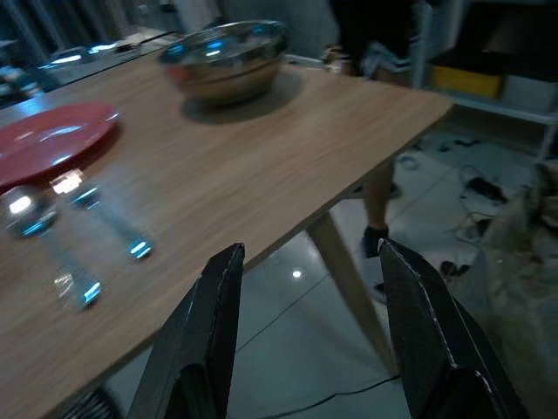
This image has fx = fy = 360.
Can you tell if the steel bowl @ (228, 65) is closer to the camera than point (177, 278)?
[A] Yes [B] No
B
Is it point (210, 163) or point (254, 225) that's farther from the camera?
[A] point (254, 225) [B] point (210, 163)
B
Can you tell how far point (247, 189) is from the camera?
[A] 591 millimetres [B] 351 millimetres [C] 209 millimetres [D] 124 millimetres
B
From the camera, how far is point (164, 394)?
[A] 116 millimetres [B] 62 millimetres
B
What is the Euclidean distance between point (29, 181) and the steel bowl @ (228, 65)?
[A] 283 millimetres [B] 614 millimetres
A
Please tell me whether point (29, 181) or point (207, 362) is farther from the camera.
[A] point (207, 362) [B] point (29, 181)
B
